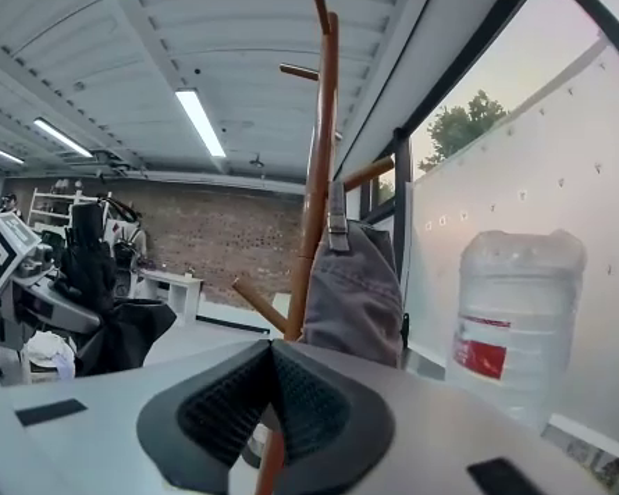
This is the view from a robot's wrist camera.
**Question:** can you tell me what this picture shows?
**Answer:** a wide-angle view from a gripper in a workshop-like room, with a wooden coat rack holding a grey fabric item, a large clear plastic bottle on the right, a brick wall at the back and dark equipment on the left.

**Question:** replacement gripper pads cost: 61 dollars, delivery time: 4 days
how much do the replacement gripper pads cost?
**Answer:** 61 dollars

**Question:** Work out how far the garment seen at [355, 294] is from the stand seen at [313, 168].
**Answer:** Around 0.5 feet.

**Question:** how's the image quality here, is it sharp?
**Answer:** it's a bit soft and grainy, with wide-angle distortion bending the straight lines.

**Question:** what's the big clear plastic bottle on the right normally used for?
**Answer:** holding drinking water

